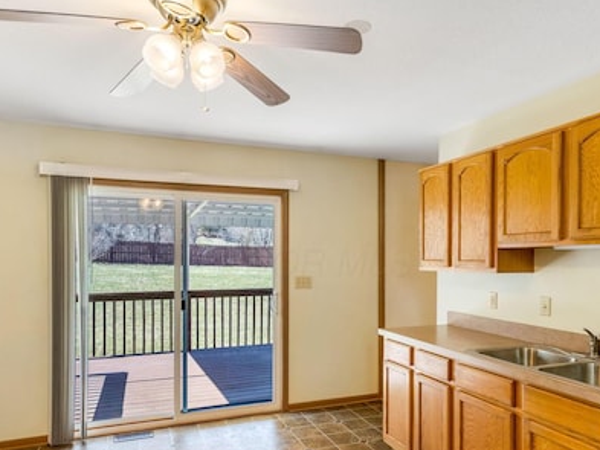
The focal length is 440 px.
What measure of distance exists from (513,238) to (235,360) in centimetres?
344

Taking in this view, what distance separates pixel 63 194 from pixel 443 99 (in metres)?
2.78

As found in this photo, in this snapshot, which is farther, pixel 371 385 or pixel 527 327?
pixel 371 385

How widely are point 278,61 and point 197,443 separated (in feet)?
9.15

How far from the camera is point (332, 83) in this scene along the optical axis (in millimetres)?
2612

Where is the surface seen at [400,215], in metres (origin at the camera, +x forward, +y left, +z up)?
(4.60, -1.05, 0.08)

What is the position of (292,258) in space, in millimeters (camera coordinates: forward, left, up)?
(4140, 68, -325)

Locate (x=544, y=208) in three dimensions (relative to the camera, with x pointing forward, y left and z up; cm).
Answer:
(234, -130, 8)

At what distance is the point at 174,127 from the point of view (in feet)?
11.6

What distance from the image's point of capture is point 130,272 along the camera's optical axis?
3.78m

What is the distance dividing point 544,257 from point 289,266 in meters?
2.16

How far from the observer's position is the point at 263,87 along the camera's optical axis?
1926 mm

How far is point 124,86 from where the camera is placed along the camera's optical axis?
2.04m

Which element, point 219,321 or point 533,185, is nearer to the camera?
point 533,185

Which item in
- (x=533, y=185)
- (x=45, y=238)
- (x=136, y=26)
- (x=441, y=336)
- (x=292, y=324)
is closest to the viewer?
(x=136, y=26)

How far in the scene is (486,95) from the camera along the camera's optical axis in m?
2.77

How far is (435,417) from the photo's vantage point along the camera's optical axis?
257 centimetres

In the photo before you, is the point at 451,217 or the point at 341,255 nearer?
the point at 451,217

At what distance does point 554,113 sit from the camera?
2.66 meters

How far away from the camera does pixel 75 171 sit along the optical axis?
344 cm

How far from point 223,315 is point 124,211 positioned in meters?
1.41

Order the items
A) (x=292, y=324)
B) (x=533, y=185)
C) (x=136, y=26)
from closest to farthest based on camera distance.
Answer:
1. (x=136, y=26)
2. (x=533, y=185)
3. (x=292, y=324)

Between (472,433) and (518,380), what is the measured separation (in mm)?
469
